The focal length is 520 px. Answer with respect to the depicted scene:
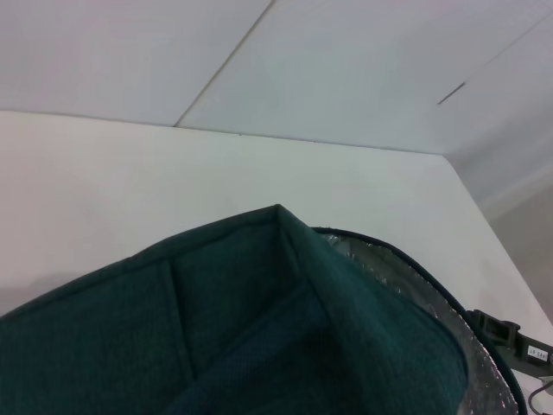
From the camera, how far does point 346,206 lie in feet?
2.112

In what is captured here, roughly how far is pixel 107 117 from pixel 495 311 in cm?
58.8

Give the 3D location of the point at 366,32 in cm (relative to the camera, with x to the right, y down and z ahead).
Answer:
(9.0, -16.7, 49.7)

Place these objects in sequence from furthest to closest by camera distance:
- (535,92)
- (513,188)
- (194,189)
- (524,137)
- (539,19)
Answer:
(513,188), (524,137), (535,92), (539,19), (194,189)

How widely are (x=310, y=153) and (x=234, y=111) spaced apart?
0.497ft

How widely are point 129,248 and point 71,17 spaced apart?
0.169 m

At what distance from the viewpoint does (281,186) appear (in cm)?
57.8

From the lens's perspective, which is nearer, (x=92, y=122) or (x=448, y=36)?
(x=92, y=122)

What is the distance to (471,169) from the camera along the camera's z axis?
108.5 centimetres

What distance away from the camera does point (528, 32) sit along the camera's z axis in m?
0.634

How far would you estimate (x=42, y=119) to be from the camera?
418mm

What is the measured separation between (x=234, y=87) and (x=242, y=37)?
2.62 inches

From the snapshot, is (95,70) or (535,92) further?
(535,92)

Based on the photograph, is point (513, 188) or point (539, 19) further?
point (513, 188)

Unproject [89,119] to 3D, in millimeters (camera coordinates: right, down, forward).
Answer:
(-154, -76, 448)

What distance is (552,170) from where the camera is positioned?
1.380m

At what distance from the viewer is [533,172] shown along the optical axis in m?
1.317

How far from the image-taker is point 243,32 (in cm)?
42.7

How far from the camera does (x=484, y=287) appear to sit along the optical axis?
0.765 meters

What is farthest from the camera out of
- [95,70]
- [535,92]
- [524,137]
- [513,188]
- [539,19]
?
[513,188]

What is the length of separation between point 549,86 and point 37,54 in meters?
0.763

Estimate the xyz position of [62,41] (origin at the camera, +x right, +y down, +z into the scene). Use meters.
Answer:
(-0.142, -0.114, 0.362)

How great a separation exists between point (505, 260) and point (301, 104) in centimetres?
49.1
